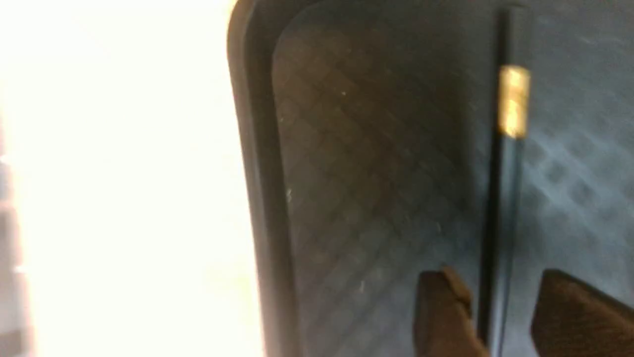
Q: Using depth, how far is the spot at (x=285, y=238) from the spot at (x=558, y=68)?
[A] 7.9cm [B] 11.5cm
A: B
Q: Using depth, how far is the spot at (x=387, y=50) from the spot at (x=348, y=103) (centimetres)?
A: 2.3cm
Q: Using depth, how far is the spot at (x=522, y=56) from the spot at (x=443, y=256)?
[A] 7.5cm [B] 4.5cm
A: A
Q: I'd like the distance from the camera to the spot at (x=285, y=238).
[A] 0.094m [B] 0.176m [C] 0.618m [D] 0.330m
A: B
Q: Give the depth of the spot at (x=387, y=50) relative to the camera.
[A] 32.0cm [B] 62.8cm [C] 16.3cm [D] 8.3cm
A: C
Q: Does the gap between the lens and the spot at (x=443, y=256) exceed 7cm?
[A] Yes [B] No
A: A
